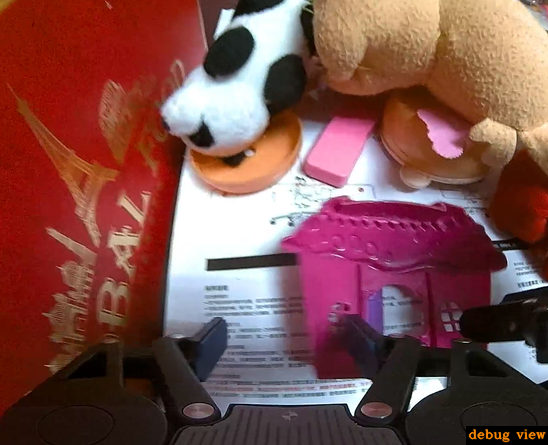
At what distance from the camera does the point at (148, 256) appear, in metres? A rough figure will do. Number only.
0.21
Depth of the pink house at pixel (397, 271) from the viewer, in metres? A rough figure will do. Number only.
0.17
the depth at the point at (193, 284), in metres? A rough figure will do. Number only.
0.20
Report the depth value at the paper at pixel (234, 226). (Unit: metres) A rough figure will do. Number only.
0.22
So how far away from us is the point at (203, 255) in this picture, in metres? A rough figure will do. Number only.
0.21
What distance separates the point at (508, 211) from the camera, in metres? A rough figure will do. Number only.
0.18
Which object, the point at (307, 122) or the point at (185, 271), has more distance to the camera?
point at (307, 122)
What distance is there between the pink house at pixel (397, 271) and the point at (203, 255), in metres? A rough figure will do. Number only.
0.13
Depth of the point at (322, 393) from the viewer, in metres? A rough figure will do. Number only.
0.16
